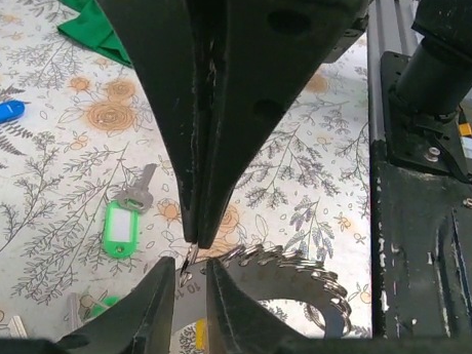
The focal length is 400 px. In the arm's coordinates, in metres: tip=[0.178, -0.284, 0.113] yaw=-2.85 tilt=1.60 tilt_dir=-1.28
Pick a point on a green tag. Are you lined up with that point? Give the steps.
Green tag: at (119, 242)
Where the gripper would land if lowered straight down: (188, 264)
Gap right in the image ≈ -0.038 m
Gap up in the image ≈ 0.080 m
Image right, in the arm's axes = (cos(yaw), sin(yaw)) = (cos(-2.85), sin(-2.85)) = (-0.958, -0.287)
Image up, in the arm's axes = (-sin(yaw), cos(yaw)) = (0.287, -0.958)
Move = gap right × image right + gap up × image up = -0.038 × (-0.958, -0.287) + 0.080 × (0.287, -0.958) = (0.059, -0.066) m
Target = tip + move = (0.178, -0.284) + (0.059, -0.066) = (0.237, -0.350) m
Length of the move = √(0.059² + (-0.066)²) = 0.089 m
Lined up (within 0.02 m)? 0.089 ≥ 0.02, so no
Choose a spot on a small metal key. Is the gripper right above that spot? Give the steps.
Small metal key: at (135, 198)
Where the gripper would land if lowered straight down: (188, 264)
Gap right in the image ≈ -0.030 m
Gap up in the image ≈ 0.120 m
Image right, in the arm's axes = (cos(yaw), sin(yaw)) = (cos(-2.85), sin(-2.85)) = (-0.958, -0.287)
Image up, in the arm's axes = (-sin(yaw), cos(yaw)) = (0.287, -0.958)
Move = gap right × image right + gap up × image up = -0.030 × (-0.958, -0.287) + 0.120 × (0.287, -0.958) = (0.063, -0.106) m
Target = tip + move = (0.178, -0.284) + (0.063, -0.106) = (0.241, -0.390) m
Length of the move = √(0.063² + (-0.106)²) = 0.123 m
Lined up (within 0.02 m)? 0.123 ≥ 0.02, so no
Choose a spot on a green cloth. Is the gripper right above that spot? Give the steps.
Green cloth: at (89, 29)
Where the gripper would land if lowered straight down: (188, 264)
Gap right in the image ≈ -0.101 m
Gap up in the image ≈ 0.341 m
Image right, in the arm's axes = (cos(yaw), sin(yaw)) = (cos(-2.85), sin(-2.85)) = (-0.958, -0.287)
Image up, in the arm's axes = (-sin(yaw), cos(yaw)) = (0.287, -0.958)
Move = gap right × image right + gap up × image up = -0.101 × (-0.958, -0.287) + 0.341 × (0.287, -0.958) = (0.195, -0.298) m
Target = tip + move = (0.178, -0.284) + (0.195, -0.298) = (0.373, -0.582) m
Length of the move = √(0.195² + (-0.298)²) = 0.356 m
Lined up (within 0.02 m)? 0.356 ≥ 0.02, so no
